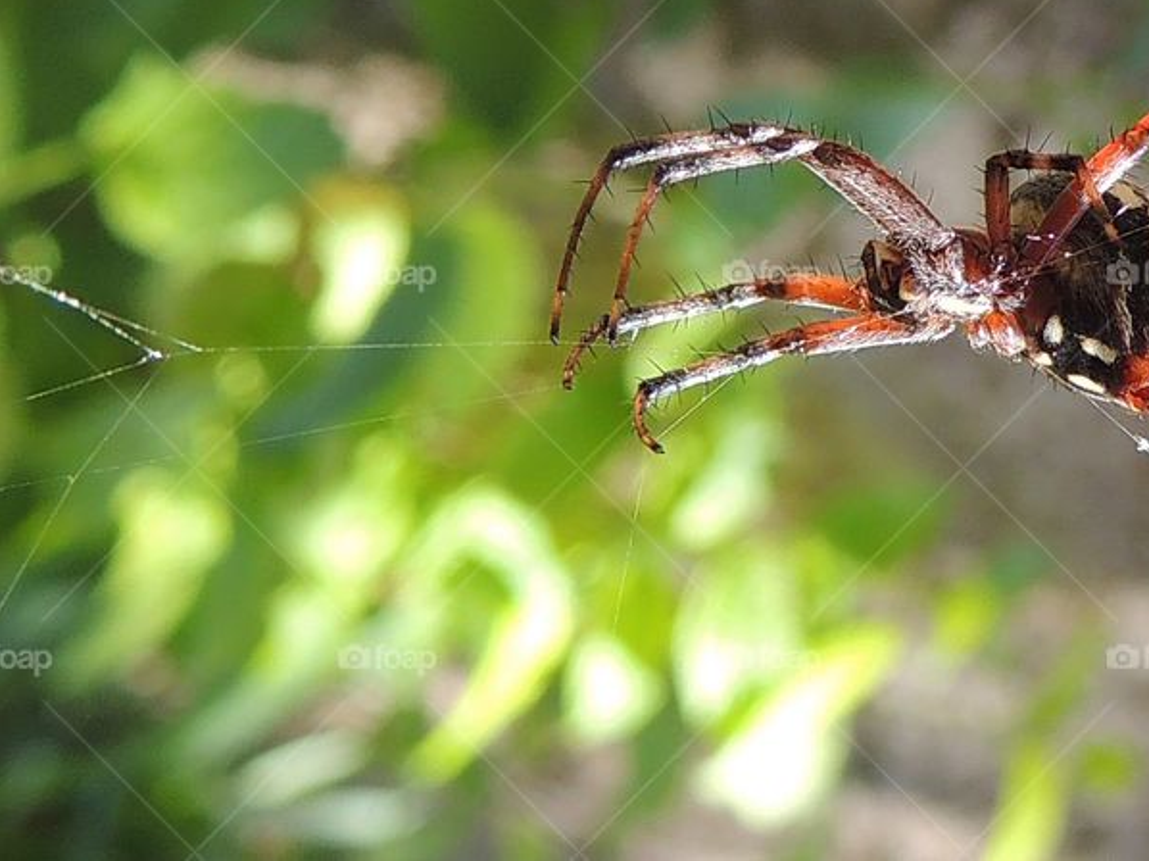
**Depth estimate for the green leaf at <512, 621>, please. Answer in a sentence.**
In this image, the depth of the green leaf at <512, 621> is roughly 159mm.

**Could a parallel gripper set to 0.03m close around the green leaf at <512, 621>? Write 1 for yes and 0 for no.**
1

